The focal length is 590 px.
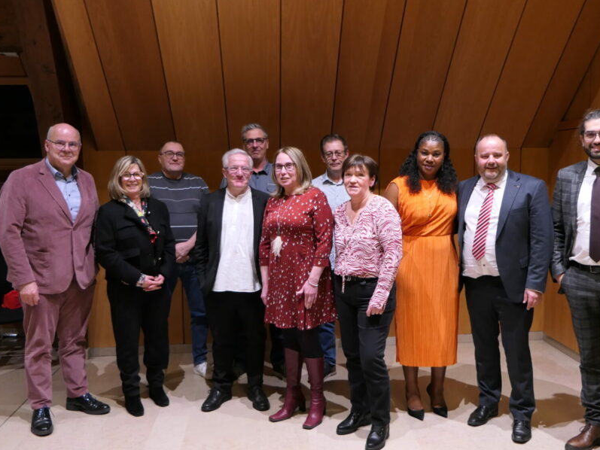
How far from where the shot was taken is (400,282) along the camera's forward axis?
10.3ft

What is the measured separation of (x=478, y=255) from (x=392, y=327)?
2.04 m

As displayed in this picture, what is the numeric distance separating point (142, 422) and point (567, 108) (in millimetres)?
3572

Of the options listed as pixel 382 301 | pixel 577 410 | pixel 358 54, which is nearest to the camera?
pixel 382 301

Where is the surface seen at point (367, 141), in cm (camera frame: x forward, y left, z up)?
(445, -52, 64)

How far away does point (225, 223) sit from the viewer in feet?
10.5

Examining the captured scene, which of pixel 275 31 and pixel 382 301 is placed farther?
pixel 275 31

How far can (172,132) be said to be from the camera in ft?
14.3

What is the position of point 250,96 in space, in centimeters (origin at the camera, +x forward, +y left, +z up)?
(412, 34, 89)

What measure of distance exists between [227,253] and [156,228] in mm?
449

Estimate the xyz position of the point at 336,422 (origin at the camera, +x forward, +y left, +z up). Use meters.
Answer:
(3.11, -0.20, -1.06)

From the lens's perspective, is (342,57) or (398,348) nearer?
(398,348)

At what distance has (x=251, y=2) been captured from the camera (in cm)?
358

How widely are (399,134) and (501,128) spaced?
0.77m

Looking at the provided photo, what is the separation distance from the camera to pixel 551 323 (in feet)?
14.8

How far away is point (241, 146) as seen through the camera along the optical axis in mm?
4443

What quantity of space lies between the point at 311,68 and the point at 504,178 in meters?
1.62

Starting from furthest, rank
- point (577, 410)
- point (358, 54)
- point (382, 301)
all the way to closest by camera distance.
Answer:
point (358, 54) → point (577, 410) → point (382, 301)

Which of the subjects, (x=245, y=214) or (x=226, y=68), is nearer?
(x=245, y=214)

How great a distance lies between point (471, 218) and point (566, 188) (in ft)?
1.54

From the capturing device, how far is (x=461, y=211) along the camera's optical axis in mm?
2993

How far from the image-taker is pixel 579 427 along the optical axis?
2972 mm

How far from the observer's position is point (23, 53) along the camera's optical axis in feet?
12.4
